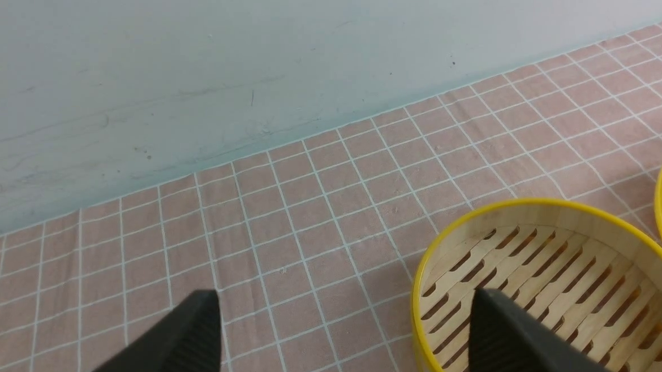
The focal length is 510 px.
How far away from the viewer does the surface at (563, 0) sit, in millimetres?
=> 673 mm
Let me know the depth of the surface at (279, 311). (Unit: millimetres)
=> 518 mm
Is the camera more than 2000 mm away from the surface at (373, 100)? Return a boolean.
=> False
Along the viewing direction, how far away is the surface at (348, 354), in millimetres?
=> 478 mm
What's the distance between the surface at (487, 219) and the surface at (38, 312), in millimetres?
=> 485 mm
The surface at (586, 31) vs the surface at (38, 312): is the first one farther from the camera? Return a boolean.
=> True
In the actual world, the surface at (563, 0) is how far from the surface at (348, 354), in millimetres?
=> 529 mm
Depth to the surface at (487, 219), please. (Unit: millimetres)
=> 496 mm
